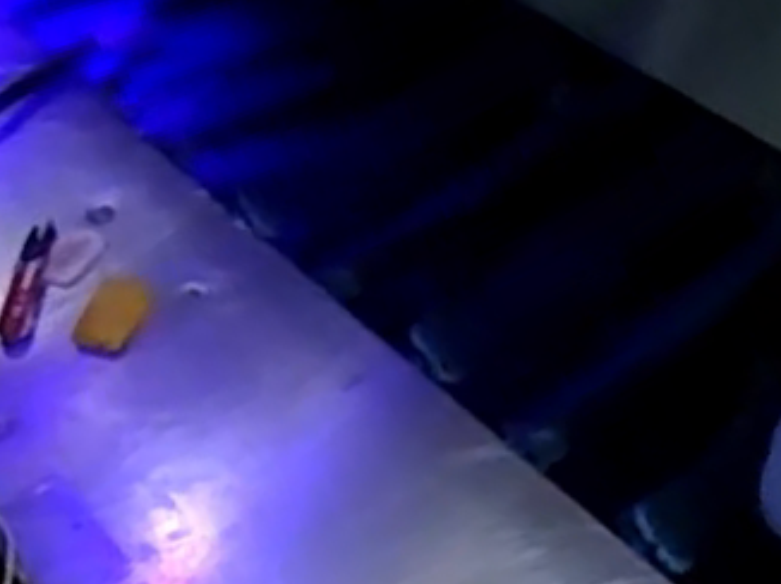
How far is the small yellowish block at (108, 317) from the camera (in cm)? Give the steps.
Edges: (138, 279), (88, 354)
Actual span ~ 5.7 cm
Apparent span = sqrt((138 - 88)**2 + (354 - 279)**2) = 90 px
Focal length ~ 1450 px
Distance from the camera = focal length * actual span / apparent span = 1450 * 5.7 / 90 = 91.8 cm
